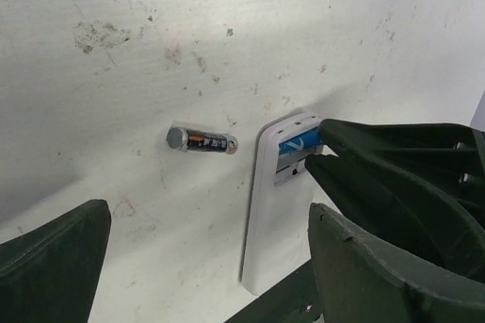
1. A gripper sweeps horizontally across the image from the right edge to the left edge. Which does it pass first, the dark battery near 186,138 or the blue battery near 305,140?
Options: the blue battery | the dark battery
the blue battery
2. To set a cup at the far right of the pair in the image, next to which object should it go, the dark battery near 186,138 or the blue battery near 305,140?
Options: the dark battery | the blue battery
the blue battery
